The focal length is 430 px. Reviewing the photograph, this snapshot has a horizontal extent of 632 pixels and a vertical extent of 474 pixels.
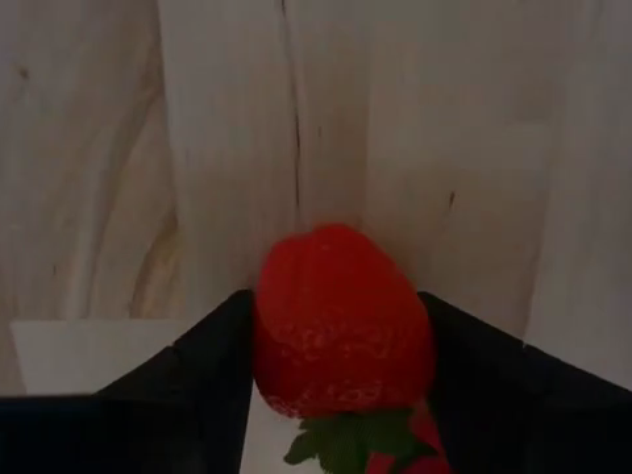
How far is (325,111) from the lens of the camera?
99 millimetres

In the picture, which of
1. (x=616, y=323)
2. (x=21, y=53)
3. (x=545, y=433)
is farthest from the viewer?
(x=616, y=323)

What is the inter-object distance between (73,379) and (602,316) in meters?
0.148

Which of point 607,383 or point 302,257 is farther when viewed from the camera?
point 302,257

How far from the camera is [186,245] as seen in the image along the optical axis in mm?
105

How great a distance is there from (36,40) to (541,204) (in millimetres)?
125

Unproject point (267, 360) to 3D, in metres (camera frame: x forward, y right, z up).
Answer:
(0.087, -0.010, -0.025)

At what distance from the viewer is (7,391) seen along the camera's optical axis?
11.3 cm

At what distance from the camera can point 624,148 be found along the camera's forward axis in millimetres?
107

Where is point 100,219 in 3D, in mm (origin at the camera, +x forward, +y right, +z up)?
(102, -53, 4)

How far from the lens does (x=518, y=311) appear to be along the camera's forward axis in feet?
0.390

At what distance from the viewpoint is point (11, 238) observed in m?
0.101

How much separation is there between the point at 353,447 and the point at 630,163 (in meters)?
0.095

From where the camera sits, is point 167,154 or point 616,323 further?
point 616,323

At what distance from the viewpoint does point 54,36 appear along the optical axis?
8.9cm

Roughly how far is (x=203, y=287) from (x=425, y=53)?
0.254 ft

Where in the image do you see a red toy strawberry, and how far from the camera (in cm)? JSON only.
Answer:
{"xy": [333, 296], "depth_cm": 8.7}

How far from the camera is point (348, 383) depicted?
85 millimetres
